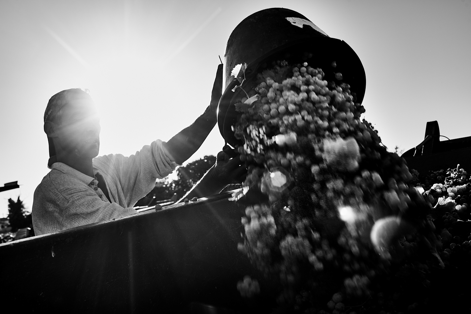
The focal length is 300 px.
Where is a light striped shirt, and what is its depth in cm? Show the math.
Pixel: (85, 195)
Edge pixels: (33, 214), (174, 162)
Size in pixels = √((174 - 33)² + (214 - 162)²) = 150 px
Real size ≈ 52.0 cm
Distance = focal length · real size / size in pixels = 300 · 52.0 / 150 = 104.0 cm
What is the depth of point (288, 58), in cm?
97.5
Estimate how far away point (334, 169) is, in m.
0.77
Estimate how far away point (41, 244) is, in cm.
61.6
